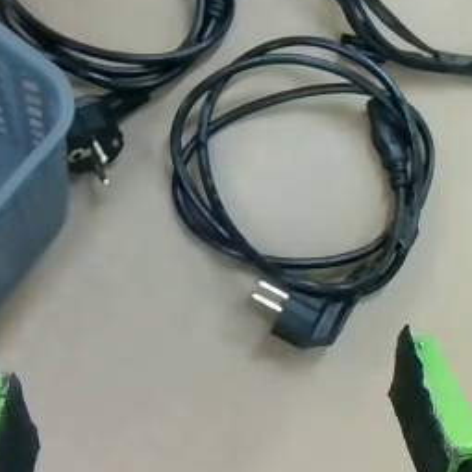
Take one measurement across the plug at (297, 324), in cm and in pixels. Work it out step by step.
Real size ≈ 2.8 cm
Edges: (293, 345), (304, 294)
Apparent size = √((304 − 293)² + (345 − 294)²) = 52 px
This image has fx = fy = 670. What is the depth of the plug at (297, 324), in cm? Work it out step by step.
Distance from the camera = focal length × real size ÷ apparent size = 670 × 2.8 ÷ 52 = 36.1 cm
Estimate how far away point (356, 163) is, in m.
0.41
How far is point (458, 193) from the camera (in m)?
0.41
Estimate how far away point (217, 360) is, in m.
0.36
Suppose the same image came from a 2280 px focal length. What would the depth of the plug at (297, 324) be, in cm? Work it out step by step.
Distance from the camera = focal length × real size ÷ apparent size = 2280 × 2.8 ÷ 52 = 122.8 cm
